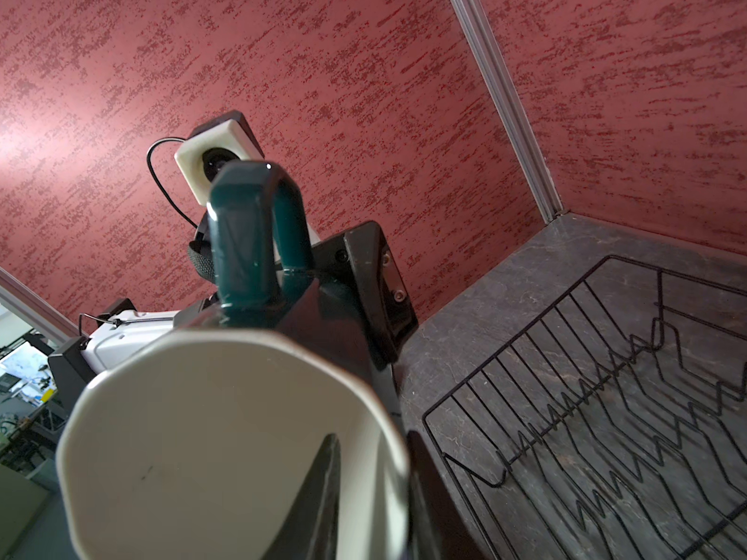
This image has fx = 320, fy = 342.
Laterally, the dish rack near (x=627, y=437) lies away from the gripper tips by 30.3 cm right.
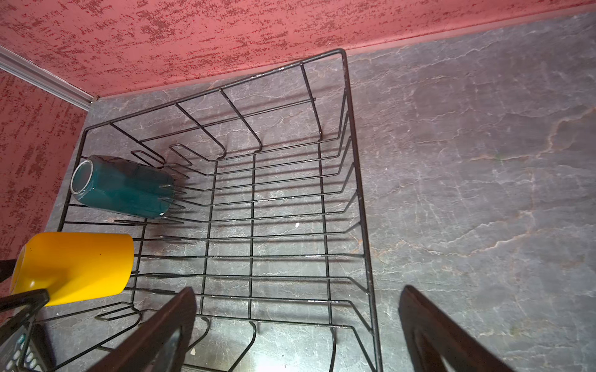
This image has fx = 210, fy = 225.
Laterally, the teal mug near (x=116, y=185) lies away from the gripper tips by 25.4 cm left.
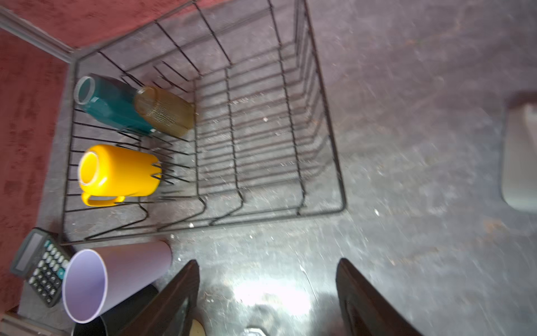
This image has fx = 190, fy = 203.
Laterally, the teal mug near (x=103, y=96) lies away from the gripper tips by 26.8 cm left.
